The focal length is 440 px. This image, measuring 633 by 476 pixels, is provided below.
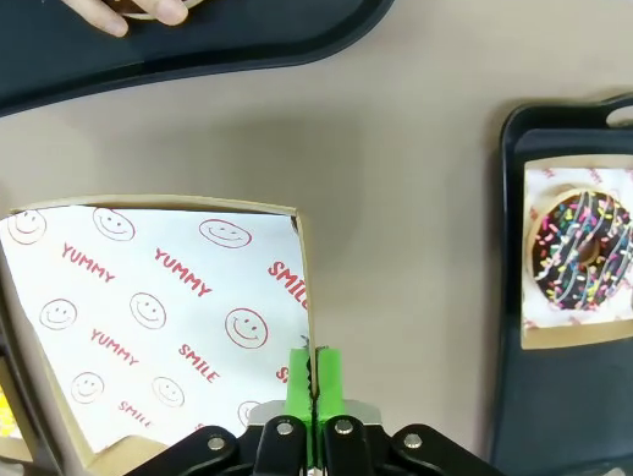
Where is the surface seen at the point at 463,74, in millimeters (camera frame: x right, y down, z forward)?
(109, -122, 302)

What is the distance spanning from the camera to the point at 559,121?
11.59 inches

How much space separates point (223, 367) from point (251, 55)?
0.243 m

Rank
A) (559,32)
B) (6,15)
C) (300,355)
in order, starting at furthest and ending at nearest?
(6,15)
(559,32)
(300,355)

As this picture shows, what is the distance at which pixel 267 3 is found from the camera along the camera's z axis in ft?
0.996

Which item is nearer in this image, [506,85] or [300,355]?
[300,355]

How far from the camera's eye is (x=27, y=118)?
1.143 ft

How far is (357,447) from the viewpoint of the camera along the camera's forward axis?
0.303 ft

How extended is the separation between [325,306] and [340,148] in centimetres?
12.6

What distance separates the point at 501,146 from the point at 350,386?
23.3 cm

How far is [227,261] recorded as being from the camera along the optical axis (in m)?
0.143

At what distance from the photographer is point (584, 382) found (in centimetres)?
34.5

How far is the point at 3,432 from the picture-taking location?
0.410 metres

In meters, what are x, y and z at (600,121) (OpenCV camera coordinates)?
(0.222, -0.093, 0.290)

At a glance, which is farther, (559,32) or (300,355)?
(559,32)

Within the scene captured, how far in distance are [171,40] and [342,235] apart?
0.207m

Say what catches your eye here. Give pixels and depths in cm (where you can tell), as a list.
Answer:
- sprinkled donut [585, 250]: 28.1 cm
- chocolate donut [131, 6]

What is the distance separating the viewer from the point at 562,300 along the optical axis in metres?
0.295
